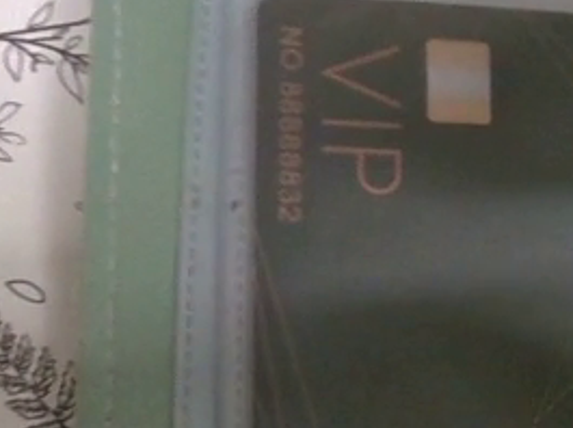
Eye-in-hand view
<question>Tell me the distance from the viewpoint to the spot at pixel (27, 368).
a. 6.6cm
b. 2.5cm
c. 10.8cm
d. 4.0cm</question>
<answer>c</answer>
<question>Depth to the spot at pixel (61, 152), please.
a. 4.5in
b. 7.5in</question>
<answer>a</answer>
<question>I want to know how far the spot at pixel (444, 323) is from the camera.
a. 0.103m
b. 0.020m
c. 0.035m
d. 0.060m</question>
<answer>a</answer>
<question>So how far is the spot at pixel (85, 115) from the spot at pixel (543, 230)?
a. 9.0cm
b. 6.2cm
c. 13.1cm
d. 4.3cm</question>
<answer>b</answer>
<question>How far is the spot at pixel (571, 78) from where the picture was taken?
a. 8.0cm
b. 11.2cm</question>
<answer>b</answer>
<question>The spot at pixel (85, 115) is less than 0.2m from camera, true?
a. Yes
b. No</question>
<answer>a</answer>
